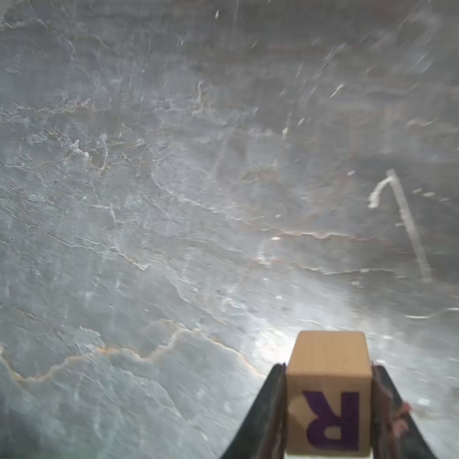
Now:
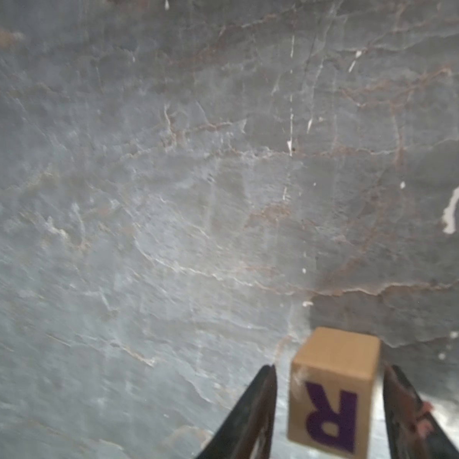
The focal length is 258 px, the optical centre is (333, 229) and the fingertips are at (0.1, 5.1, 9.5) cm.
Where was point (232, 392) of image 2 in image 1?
[206, 296]
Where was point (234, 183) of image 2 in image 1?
[240, 148]
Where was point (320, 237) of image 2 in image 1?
[293, 195]
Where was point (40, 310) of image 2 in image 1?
[46, 213]
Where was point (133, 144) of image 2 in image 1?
[167, 102]
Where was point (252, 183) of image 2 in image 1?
[254, 150]
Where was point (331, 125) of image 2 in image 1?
[314, 126]
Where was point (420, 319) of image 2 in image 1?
[346, 258]
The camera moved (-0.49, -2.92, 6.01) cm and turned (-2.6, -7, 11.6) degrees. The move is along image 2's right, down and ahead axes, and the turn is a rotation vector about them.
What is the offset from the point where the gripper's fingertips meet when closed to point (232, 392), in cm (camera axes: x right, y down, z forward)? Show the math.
Same point in image 1: (206, 296)
Lens distortion: small
Corrected for the turn = (206, 296) rotated by (2.6, 7, -11.6) degrees = (258, 300)
Parallax in y = 300 − 392 = -92 px
Pixels from centre = 300 − 229 = 71 px
Depth = (focal length × move down − pixels from centre × move ahead) ÷ parallax = (258 × (-2.92) − 71 × 6.01) ÷ (-92) = (-753.36 − 426.71) ÷ (-92) = -1180.07 ÷ (-92) = 12.8 cm
Right of the camera ≈ -5.0 cm
Down from the camera ≈ 7.6 cm
Offset = (right, down, depth) − fingertips = (-5.0, 7.6, 12.8) − (0.1, 5.1, 9.5) = (-5.1, 2.5, 3.3) cm
Would the fingertips close on that exact spot? no
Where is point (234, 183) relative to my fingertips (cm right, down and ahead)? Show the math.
Same point in image 1: (240, 148)
Lens distortion: small, but non-square pixels can throw off triangulation
Depth by eye ≈ 12.8 cm
Right of the camera ≈ -4.9 cm
Down from the camera ≈ -2.1 cm
Offset = (right, down, depth) − fingertips = (-4.9, -2.1, 12.8) − (0.1, 5.1, 9.5) = (-5.0, -7.2, 3.3) cm
Would the fingertips close on that exact spot? no
